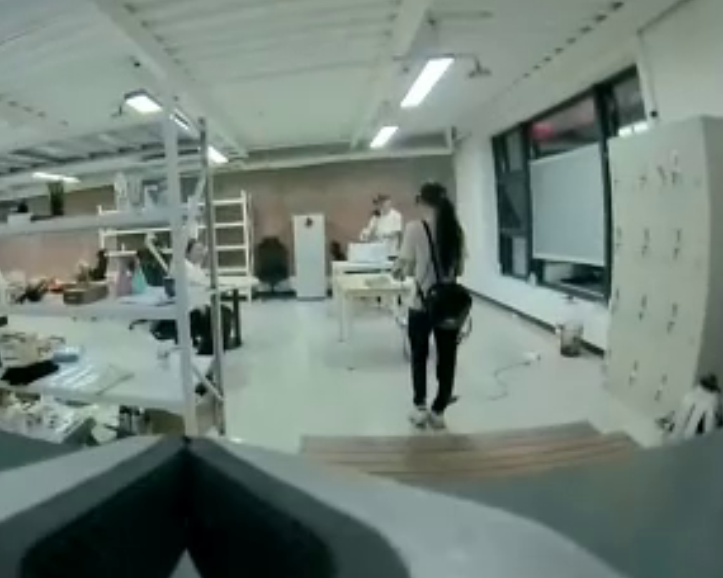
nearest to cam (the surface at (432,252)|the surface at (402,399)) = the surface at (432,252)
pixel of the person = (432,305)
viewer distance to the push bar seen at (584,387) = push bar not visible
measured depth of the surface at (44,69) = 6.8 feet
